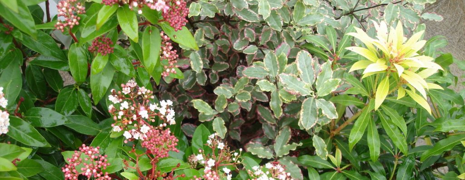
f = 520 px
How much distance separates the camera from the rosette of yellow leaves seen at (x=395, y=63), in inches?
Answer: 23.7 inches
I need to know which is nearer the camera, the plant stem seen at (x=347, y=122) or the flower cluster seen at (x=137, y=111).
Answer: The flower cluster
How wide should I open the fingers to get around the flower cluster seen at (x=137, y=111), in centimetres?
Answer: 8.1 centimetres
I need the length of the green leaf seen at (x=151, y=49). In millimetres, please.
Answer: 51 millimetres
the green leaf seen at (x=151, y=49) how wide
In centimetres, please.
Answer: 1.8 centimetres
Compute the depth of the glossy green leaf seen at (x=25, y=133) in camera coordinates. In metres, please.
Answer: 0.564 metres
